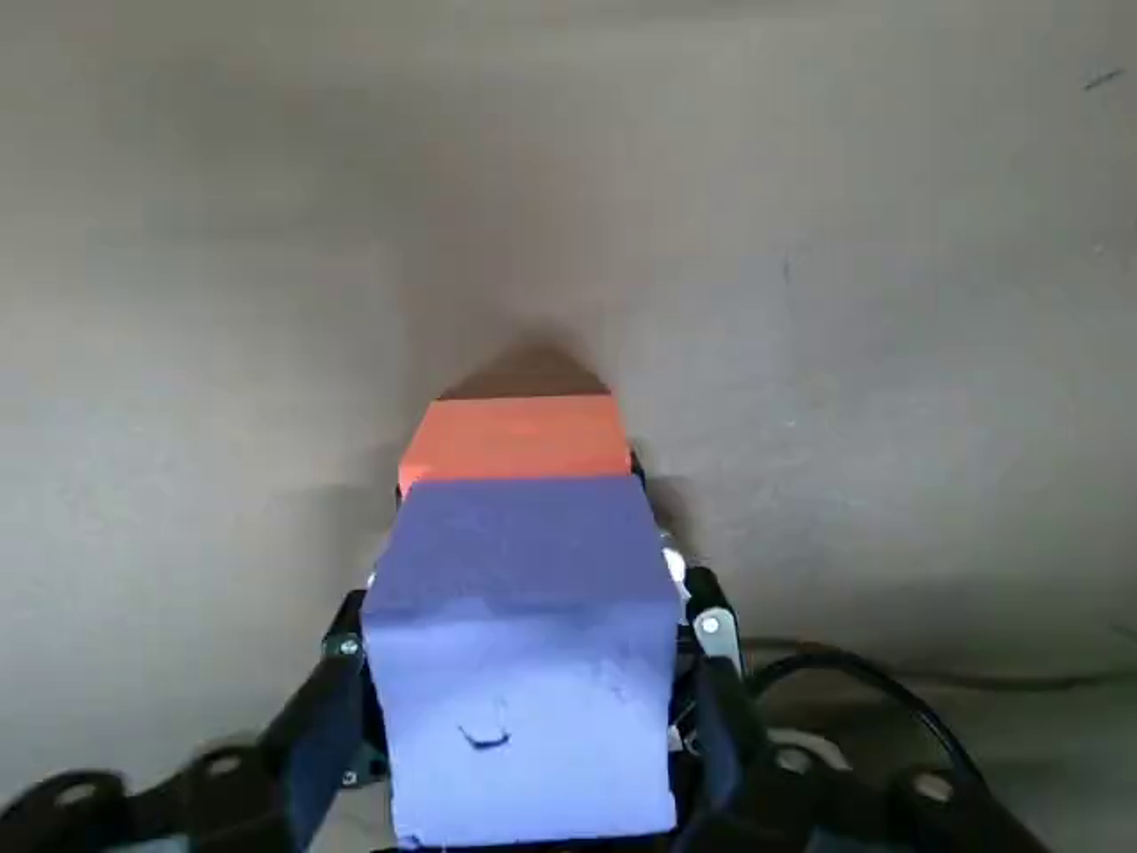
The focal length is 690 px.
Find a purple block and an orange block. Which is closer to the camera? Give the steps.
Purple block: pixel (519, 608), depth ≈ 12.2 cm
Orange block: pixel (503, 436), depth ≈ 20.0 cm
Depths: 12.2 < 20.0
Closer to the camera: purple block
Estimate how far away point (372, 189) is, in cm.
21.2
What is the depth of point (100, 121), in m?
0.20
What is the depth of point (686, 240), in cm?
21.8
